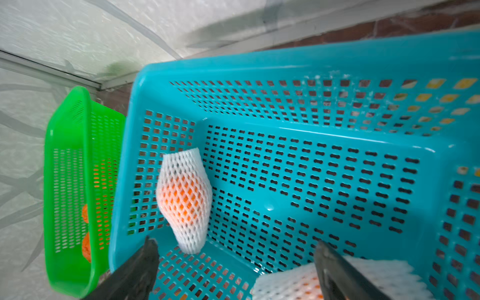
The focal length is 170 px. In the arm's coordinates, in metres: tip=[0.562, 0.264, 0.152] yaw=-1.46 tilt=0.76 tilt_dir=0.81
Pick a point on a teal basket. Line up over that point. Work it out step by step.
Teal basket: pixel (335, 134)
Where the gripper would land: (291, 204)
Gap right in the image ≈ 0.049 m
Gap up in the image ≈ 0.075 m
Image right, in the arm's axes = (cos(yaw), sin(yaw)) = (cos(-1.46), sin(-1.46)) = (0.111, -0.994)
Image up, in the arm's axes = (-sin(yaw), cos(yaw)) = (0.994, 0.111)
Move = gap right * image right + gap up * image up = 0.049 * (0.111, -0.994) + 0.075 * (0.994, 0.111) = (0.080, -0.040) m
New position = tip + move = (0.562, 0.264) + (0.080, -0.040) = (0.642, 0.224) m
Length of the move = sqrt(0.080^2 + (-0.040)^2) = 0.089 m
Lined up already (within 0.02 m)? 0.089 >= 0.02, so no
